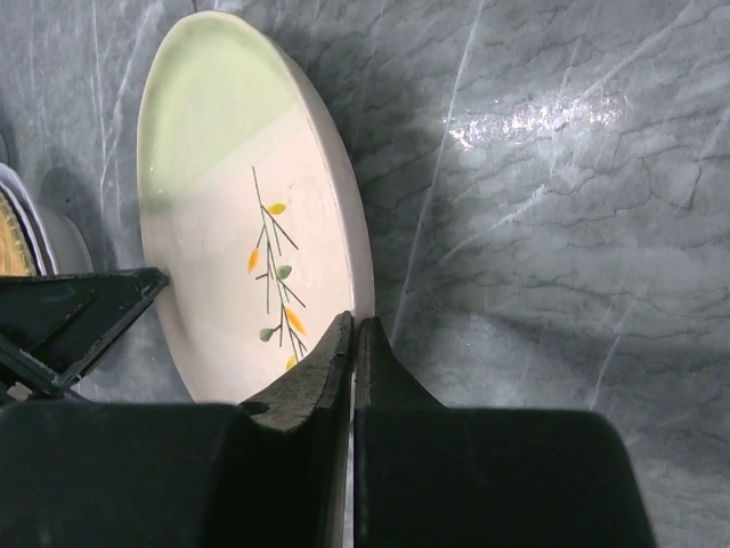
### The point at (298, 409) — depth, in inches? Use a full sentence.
The camera is separated from the point at (298, 409) by 2.9 inches.

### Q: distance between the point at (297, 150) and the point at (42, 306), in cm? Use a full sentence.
The point at (297, 150) and the point at (42, 306) sit about 18.1 centimeters from each other.

